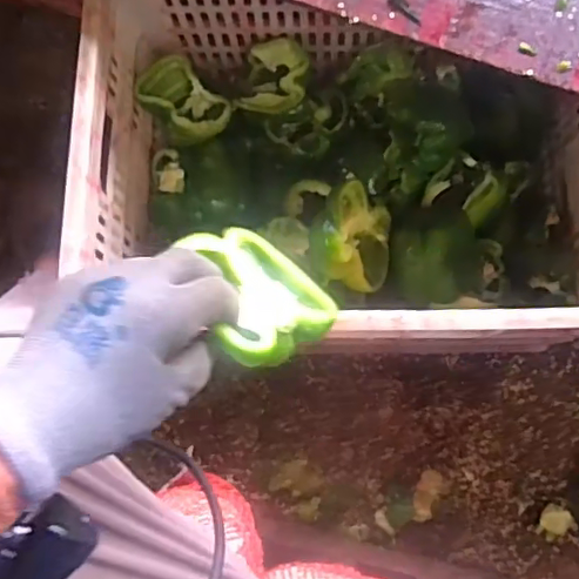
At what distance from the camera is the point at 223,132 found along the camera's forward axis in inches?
30.29

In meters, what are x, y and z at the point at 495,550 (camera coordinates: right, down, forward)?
(0.239, 0.299, 0.778)

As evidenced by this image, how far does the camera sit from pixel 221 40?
2.463 ft

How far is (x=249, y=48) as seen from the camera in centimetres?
75.2

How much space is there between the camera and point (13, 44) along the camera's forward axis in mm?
923

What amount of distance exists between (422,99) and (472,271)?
20.9 centimetres

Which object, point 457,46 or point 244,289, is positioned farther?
point 457,46

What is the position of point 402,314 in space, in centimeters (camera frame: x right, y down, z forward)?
(9.3, 1.9, 54.2)

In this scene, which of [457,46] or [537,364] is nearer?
[457,46]

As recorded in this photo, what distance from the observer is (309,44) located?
0.74 metres

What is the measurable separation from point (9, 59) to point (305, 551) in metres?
0.75

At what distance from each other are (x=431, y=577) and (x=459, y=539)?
0.05m

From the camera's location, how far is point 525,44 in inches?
20.38

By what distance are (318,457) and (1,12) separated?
0.72m

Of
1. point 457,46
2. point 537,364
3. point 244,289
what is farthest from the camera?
point 537,364

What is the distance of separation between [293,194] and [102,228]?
0.20 meters

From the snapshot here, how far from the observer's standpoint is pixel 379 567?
74.7 cm

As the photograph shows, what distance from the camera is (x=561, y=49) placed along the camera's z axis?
51.7 cm

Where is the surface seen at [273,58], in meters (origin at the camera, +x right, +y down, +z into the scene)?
(-0.017, -0.260, 0.736)

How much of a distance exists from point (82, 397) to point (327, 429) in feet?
1.82

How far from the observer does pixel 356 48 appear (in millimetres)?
750

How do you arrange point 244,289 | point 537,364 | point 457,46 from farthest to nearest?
1. point 537,364
2. point 457,46
3. point 244,289
